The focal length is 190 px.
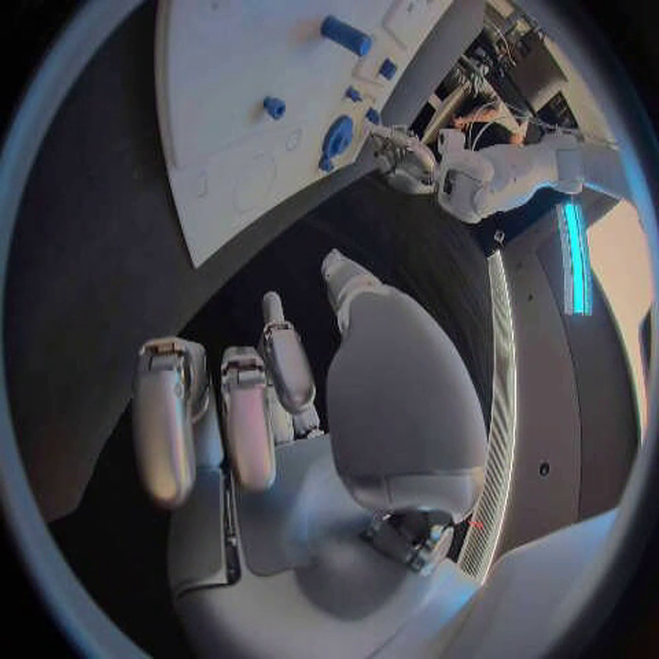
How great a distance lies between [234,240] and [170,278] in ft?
0.321

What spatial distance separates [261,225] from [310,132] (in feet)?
0.446

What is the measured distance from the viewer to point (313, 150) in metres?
0.219

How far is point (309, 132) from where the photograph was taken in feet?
0.595

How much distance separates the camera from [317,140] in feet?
0.679

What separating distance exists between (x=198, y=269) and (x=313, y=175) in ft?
0.723

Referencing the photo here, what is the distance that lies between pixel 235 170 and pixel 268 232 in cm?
16.3

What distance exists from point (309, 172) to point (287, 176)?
0.057 metres

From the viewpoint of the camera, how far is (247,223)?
21.8 cm

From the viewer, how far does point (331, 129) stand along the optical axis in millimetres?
204

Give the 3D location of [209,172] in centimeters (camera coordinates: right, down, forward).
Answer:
(-9.7, -10.6, 11.6)

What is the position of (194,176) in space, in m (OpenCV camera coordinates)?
(-0.104, -0.098, 0.106)

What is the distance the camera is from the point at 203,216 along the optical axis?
0.144 metres

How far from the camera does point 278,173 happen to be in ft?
0.648

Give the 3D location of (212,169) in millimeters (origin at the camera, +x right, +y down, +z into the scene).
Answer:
(-95, -108, 116)

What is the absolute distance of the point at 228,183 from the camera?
0.471 feet

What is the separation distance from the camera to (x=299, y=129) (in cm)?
16.5

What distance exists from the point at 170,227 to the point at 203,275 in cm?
9.6
